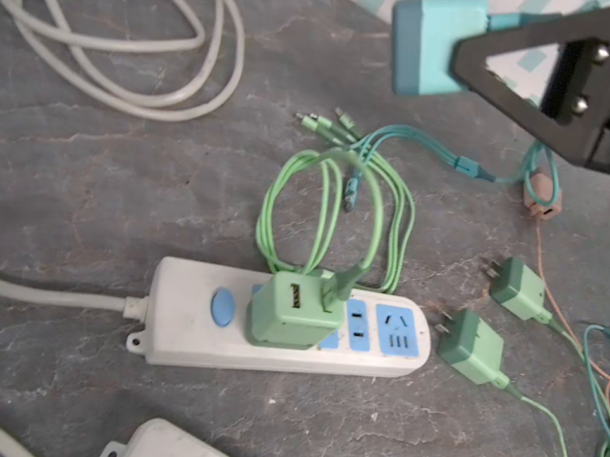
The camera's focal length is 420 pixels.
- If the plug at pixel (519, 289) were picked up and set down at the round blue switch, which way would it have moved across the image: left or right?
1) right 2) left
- 2
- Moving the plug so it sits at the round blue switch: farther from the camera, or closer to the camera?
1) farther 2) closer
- 2
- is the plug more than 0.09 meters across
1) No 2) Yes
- 1
